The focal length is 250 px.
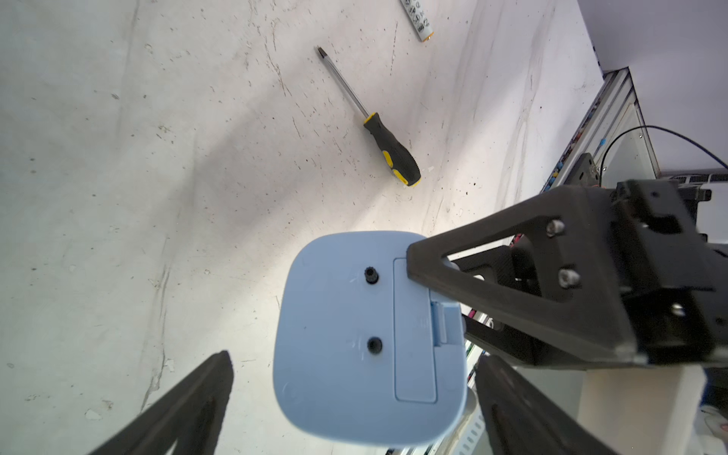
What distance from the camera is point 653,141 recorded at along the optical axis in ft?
1.858

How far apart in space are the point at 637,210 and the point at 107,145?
309mm

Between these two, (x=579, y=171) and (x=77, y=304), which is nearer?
(x=77, y=304)

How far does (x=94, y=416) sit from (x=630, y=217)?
1.152 ft

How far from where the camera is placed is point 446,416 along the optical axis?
0.334 ft

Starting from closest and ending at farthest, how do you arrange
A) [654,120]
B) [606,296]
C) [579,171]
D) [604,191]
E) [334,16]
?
[606,296], [604,191], [334,16], [579,171], [654,120]

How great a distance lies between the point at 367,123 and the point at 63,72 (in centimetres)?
22.6

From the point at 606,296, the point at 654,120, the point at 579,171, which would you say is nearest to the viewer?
the point at 606,296

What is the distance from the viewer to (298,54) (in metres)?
0.236

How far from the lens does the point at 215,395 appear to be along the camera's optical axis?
3.35 inches

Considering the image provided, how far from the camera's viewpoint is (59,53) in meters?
0.170

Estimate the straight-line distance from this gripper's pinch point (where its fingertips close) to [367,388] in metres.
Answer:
0.020

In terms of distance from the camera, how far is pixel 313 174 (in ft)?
0.823

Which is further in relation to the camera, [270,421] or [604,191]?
[270,421]

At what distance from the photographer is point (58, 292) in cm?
17.9

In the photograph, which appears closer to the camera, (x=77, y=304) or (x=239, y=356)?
(x=77, y=304)

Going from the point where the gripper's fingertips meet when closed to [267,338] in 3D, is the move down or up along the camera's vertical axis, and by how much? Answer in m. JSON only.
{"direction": "down", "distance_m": 0.051}

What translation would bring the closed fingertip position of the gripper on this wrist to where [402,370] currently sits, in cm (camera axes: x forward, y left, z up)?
(1.4, -1.9, -0.8)

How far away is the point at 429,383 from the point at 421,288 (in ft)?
0.120

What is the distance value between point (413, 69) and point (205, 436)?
1.084 feet

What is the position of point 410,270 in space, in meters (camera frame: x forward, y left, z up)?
(0.119, -0.024, -0.020)

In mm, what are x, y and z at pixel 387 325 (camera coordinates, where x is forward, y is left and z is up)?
(116, -13, -43)

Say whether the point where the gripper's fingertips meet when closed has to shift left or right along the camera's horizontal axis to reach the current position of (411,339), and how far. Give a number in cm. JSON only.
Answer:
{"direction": "right", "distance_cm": 2.4}

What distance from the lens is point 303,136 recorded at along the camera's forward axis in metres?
0.244

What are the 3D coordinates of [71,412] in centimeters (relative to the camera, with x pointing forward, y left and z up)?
(18.8, 21.1, -13.0)

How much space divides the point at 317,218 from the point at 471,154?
0.738ft

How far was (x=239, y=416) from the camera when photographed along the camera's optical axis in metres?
0.240
